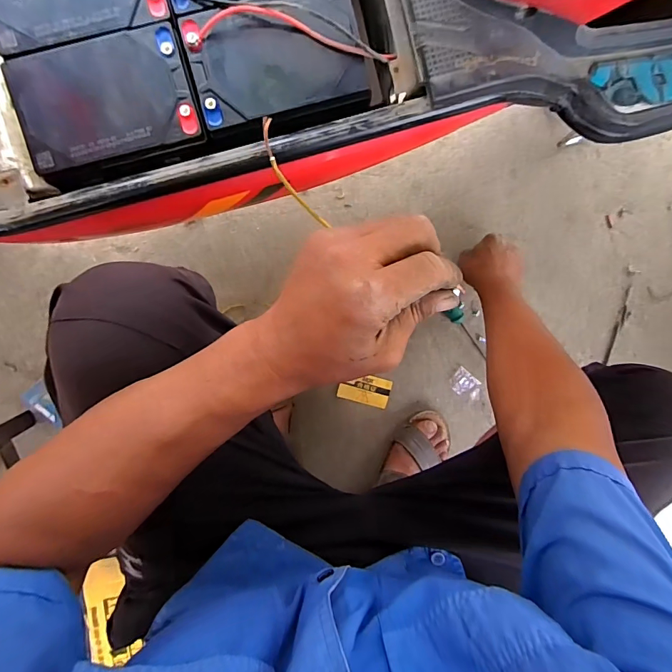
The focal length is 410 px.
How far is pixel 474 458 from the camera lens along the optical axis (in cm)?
49.9

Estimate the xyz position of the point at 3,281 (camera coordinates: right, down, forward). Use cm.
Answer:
(-52.0, -8.5, 64.6)

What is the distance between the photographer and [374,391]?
2.313ft

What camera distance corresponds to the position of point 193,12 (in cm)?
35.1

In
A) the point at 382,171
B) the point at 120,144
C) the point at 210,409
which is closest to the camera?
the point at 210,409

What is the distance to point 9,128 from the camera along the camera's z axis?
346 mm

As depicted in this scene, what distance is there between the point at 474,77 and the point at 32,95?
0.371 metres

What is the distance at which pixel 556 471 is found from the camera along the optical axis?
1.043ft

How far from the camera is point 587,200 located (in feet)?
2.392

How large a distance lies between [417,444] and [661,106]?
1.721ft

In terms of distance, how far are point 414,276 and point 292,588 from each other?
0.897 ft

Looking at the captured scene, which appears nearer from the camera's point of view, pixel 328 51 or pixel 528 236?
pixel 328 51

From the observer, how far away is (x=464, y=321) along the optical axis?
71.6 cm

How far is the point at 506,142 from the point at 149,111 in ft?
1.945

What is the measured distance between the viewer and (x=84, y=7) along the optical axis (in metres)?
0.341

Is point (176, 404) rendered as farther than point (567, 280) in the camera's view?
No

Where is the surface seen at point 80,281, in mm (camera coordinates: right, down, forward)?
(-196, -42, 318)

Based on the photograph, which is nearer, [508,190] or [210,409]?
[210,409]

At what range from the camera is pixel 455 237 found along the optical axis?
0.737 metres

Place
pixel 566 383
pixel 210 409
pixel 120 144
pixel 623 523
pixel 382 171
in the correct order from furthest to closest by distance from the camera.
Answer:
pixel 382 171 > pixel 566 383 > pixel 120 144 > pixel 623 523 > pixel 210 409

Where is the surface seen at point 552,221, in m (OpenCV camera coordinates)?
(0.383, -0.203, 0.731)

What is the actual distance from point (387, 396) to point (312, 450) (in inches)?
6.21

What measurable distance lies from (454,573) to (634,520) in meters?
0.202
